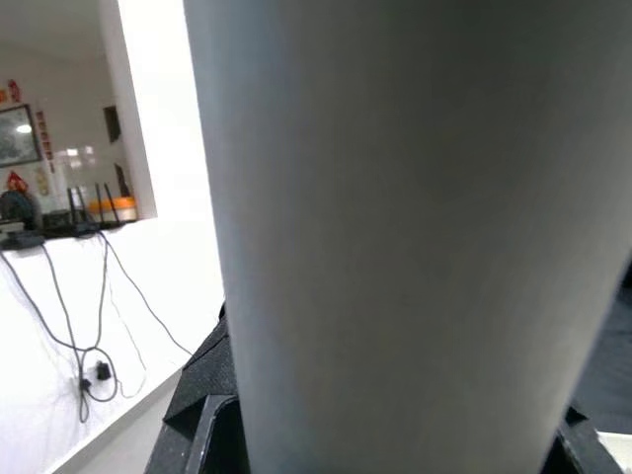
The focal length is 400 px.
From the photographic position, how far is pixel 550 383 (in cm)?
5.3

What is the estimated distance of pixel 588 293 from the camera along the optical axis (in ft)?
0.16

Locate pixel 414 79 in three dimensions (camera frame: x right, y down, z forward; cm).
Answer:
(1.0, -1.5, 4.0)

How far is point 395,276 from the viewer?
0.155 feet

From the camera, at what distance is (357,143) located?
0.04 m

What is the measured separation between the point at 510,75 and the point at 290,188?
0.086 feet

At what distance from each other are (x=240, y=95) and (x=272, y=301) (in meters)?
0.03

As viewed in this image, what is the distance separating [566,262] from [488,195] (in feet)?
0.04

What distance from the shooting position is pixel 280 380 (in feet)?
0.18

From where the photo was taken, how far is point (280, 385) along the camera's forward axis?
55 millimetres

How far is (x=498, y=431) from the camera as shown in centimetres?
5.6

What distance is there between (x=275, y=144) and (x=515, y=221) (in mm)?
29

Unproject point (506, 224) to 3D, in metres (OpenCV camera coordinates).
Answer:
(0.022, -0.001, 0.045)

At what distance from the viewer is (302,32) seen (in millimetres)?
41

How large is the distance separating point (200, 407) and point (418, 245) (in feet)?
0.15

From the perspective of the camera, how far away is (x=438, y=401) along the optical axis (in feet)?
0.17

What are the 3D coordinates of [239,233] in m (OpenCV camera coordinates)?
(-0.010, 0.000, 0.051)
